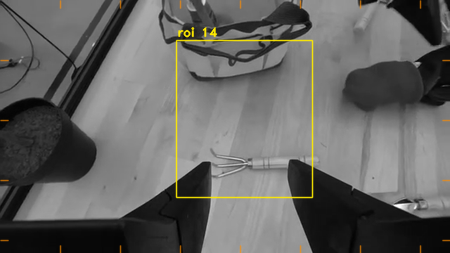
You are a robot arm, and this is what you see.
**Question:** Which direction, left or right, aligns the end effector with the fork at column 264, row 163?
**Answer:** right

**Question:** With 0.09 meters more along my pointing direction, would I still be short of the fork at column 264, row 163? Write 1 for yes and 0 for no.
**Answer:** 1

